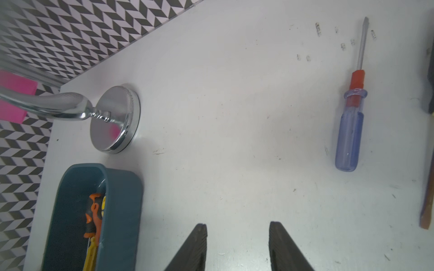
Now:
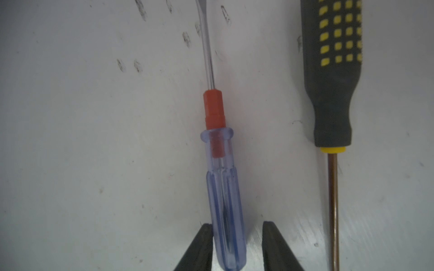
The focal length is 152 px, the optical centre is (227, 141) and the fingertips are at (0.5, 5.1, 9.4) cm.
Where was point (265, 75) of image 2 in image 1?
[396, 69]
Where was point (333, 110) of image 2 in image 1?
out of view
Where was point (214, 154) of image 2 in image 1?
[352, 103]
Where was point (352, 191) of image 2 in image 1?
out of view
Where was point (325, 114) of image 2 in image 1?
out of view
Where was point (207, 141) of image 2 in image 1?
[347, 97]
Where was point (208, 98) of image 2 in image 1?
[355, 74]
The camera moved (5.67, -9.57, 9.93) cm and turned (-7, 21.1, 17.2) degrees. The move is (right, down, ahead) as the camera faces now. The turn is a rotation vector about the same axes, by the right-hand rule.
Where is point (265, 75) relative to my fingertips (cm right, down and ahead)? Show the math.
Match in image 1: (396, 69)
Lens distortion: small
Without the rotation = (396, 69) rotated by (7, -21.1, -17.2) degrees = (288, 34)
Parallax in y = 34 - 75 = -41 px
Pixels from centre = 34 - 141 = -107 px
Depth = (focal length · move down - pixels from centre · move ahead) / parallax = (152 · (-9.57) - (-107) · 9.93) / (-41) = (-1454.64 - (-1062.51)) / (-41) = -392.13 / (-41) = 9.6 cm
Right of the camera ≈ 2.4 cm
Down from the camera ≈ -3.9 cm
From the fingertips = (right, down, depth) - fingertips = (2.4, -3.9, 9.6) - (0.5, 5.1, 9.4) = (1.9, -9.0, 0.2) cm
Between the fingers? no
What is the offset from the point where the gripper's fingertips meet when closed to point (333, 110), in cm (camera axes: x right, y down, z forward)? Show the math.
Match in image 1: out of view, so can't triangulate
Estimated depth ≈ 8.3 cm
Right of the camera = (x - centre x) · depth / focal length = (333 - 227) · 8.3 / 152 = 5.8 cm
Down from the camera = (y - centre y) · depth / focal length = (110 - 141) · 8.3 / 152 = -1.7 cm
From the fingertips = (right, down, depth) - fingertips = (5.8, -1.7, 8.3) - (0.5, 5.1, 9.4) = (5.3, -6.8, -1.1) cm
Between the fingers? no
